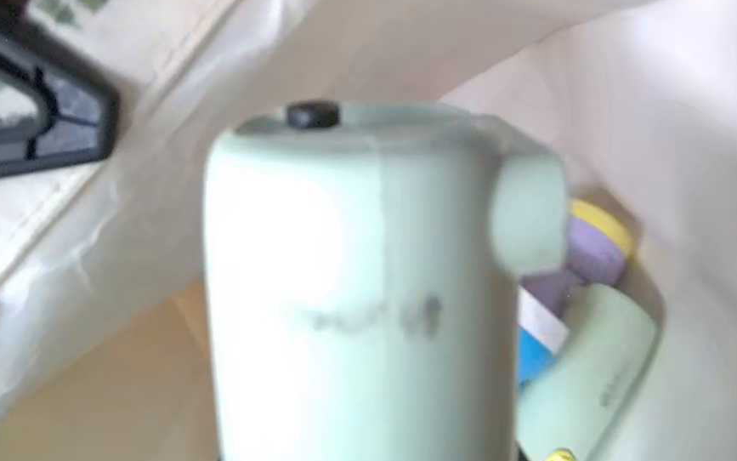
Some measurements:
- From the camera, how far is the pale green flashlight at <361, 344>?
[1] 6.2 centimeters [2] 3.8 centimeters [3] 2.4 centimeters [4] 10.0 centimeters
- [1]
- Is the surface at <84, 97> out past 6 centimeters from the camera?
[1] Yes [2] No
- [1]
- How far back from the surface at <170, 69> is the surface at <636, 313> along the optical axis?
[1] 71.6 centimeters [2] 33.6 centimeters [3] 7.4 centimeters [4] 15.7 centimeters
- [4]
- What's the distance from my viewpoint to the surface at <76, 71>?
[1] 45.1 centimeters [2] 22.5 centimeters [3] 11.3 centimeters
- [3]
